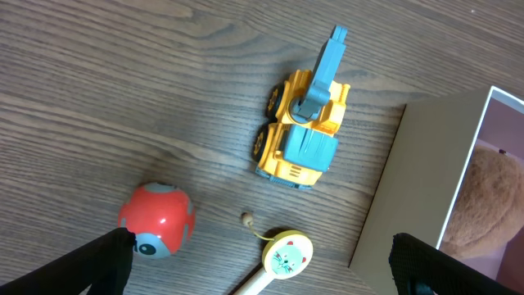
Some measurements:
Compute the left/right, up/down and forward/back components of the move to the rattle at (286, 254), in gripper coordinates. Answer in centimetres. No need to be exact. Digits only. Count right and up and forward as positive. [2, -13, 11]
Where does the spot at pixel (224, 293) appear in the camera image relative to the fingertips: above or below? below
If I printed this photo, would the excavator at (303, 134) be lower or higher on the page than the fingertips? higher
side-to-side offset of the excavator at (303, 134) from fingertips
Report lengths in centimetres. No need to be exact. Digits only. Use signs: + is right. 3
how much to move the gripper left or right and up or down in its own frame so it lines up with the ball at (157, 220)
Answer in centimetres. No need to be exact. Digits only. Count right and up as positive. [-7, -6]
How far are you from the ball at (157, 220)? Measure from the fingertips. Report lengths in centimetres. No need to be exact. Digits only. 12
